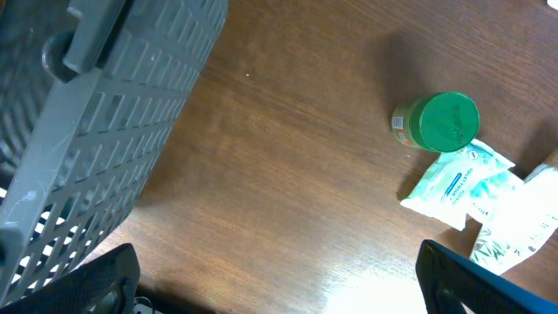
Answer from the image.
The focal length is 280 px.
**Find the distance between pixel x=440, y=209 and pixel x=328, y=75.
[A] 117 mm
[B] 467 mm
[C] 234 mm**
C

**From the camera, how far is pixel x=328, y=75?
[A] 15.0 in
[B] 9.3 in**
A

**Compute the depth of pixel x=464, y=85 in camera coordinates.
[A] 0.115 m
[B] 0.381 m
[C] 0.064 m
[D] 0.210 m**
B

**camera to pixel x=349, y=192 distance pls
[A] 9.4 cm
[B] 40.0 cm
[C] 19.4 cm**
B

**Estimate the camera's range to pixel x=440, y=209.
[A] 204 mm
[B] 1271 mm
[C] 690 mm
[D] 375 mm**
D

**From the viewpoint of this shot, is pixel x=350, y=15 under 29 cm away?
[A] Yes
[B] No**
B

